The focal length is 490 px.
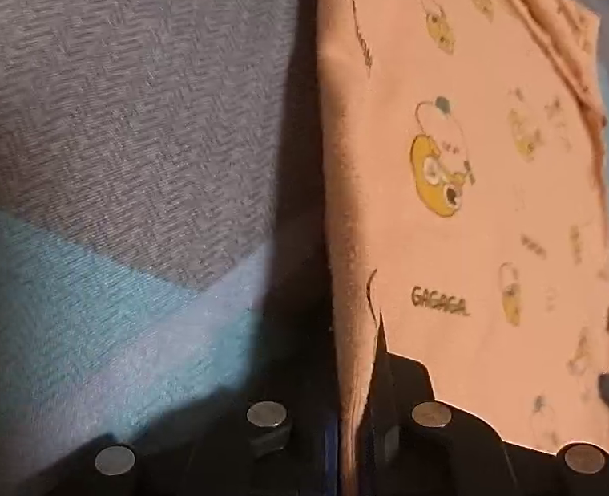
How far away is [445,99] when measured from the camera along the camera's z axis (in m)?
0.171

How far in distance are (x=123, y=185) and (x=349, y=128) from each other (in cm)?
5.7

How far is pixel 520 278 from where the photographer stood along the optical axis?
199mm

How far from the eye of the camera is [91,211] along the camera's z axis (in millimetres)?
78

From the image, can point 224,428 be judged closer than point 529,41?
Yes

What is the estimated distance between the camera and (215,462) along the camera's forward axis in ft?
0.237

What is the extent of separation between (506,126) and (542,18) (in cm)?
16.3

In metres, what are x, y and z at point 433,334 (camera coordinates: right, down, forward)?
(0.039, 0.027, 0.145)

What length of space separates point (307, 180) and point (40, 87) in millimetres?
64

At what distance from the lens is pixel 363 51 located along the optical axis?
132mm

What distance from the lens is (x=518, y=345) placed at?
0.622ft

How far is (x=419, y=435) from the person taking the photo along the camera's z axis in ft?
0.260

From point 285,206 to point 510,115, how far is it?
0.167 m

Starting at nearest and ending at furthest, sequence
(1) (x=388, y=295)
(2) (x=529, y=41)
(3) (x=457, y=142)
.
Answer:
(1) (x=388, y=295) → (3) (x=457, y=142) → (2) (x=529, y=41)

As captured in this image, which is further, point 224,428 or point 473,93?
point 473,93

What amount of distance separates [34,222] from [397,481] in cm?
7.1

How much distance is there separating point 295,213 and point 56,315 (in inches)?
2.30

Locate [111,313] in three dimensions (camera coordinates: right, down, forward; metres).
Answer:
(-0.032, 0.011, 0.078)

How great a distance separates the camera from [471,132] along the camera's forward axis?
0.604 feet

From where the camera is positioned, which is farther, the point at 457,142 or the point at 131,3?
the point at 457,142

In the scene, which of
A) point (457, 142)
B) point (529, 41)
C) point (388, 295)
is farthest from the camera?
point (529, 41)

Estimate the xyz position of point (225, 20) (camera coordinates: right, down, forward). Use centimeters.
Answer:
(-1.9, -5.2, 10.4)

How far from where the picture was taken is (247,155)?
10.4 cm
